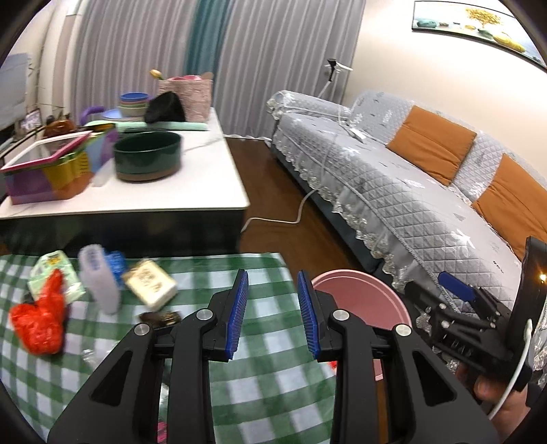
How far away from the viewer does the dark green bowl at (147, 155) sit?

28.4 cm

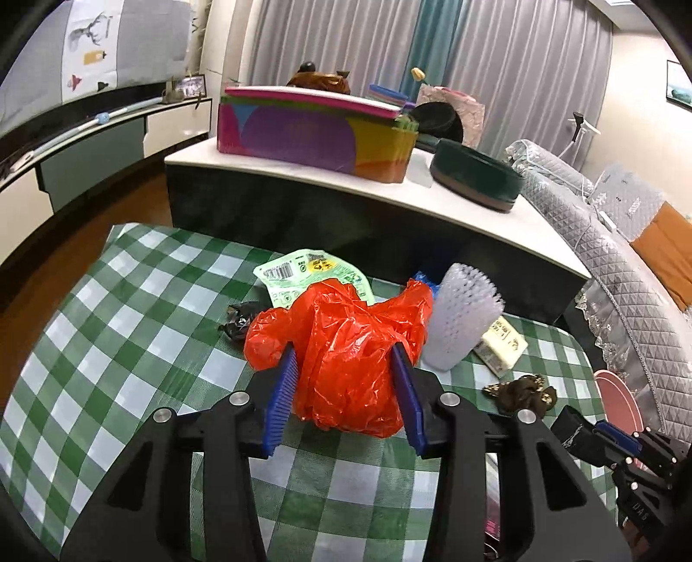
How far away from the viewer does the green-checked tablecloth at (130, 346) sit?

17.6 cm

